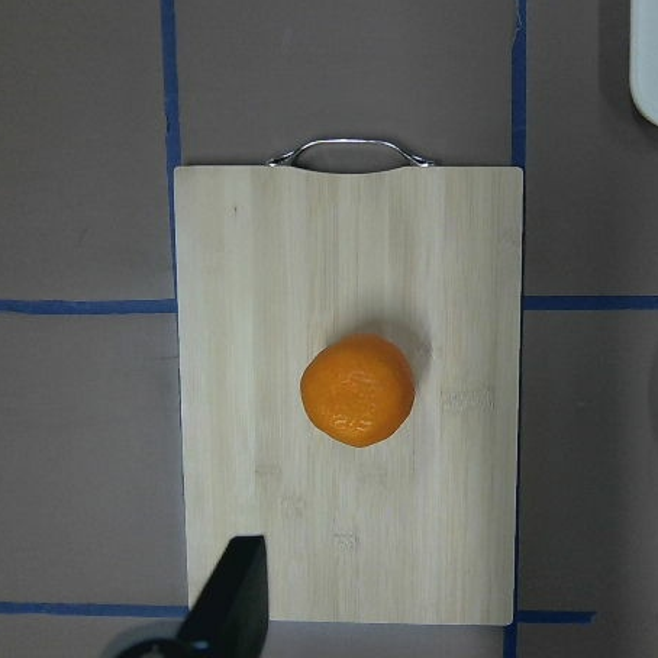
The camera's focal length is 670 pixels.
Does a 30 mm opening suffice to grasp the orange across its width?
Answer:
no
